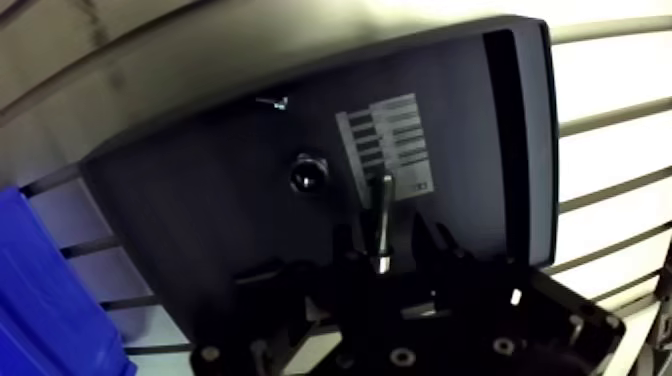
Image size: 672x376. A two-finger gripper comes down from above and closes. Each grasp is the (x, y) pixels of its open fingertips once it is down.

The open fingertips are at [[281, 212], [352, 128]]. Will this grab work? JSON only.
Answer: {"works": true}

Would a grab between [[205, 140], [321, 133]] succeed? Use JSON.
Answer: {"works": false, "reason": "slips"}

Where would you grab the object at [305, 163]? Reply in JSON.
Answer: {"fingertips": [[266, 163], [351, 174]]}

